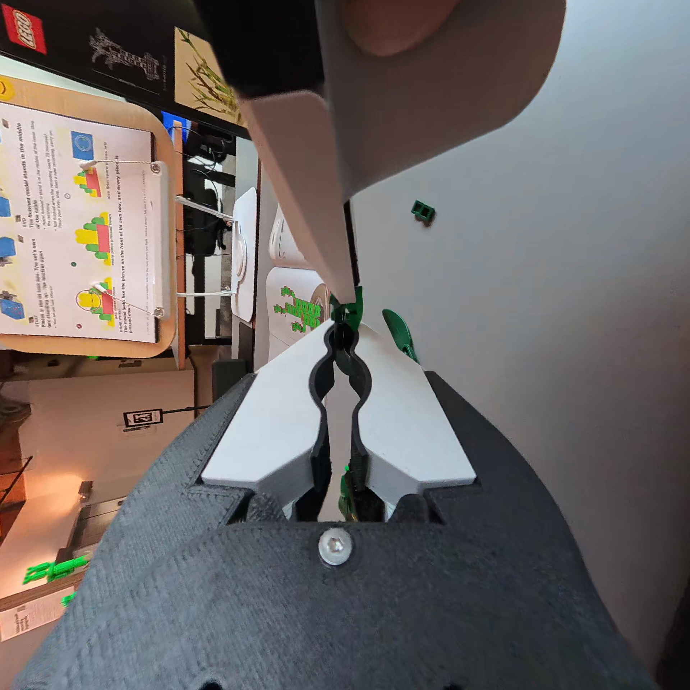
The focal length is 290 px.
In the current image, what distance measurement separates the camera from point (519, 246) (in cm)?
13.8

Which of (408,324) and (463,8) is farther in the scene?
(408,324)

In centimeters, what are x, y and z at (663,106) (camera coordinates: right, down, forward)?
(10.8, -8.1, 9.8)

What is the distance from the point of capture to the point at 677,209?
0.315ft

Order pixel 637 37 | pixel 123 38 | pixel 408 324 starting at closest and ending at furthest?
1. pixel 637 37
2. pixel 408 324
3. pixel 123 38

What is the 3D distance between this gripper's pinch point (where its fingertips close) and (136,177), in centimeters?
41.9

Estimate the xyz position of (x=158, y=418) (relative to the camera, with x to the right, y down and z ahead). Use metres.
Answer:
(-1.877, 0.737, 2.916)

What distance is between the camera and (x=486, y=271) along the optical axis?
15.2cm

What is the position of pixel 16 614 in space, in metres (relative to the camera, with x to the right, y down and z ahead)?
(-2.568, 2.107, 2.265)

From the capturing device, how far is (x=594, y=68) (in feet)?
0.37

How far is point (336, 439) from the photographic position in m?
0.28

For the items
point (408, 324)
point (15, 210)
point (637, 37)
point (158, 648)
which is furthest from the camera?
point (15, 210)

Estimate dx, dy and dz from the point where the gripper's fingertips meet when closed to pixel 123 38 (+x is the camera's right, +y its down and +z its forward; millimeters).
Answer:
(-223, -295, 140)

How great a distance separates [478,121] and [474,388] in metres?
0.13

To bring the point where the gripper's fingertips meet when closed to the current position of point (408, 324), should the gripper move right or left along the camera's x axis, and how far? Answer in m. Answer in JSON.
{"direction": "right", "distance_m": 0.044}

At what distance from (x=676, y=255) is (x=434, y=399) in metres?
0.10

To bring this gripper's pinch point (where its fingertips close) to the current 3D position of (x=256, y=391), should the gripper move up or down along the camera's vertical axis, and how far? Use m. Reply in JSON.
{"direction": "down", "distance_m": 0.029}

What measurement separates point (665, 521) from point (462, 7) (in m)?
0.16

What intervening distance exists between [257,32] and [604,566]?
0.19 metres

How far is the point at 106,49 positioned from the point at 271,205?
0.21m

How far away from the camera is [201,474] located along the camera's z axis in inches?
2.60

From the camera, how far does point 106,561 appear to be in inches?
2.05

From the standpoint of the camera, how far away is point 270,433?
7.6 centimetres

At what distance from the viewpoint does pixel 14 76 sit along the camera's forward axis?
9.583 feet

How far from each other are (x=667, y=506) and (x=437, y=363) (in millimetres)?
106

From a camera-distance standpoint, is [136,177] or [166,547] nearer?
[166,547]

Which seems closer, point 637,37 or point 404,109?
point 404,109
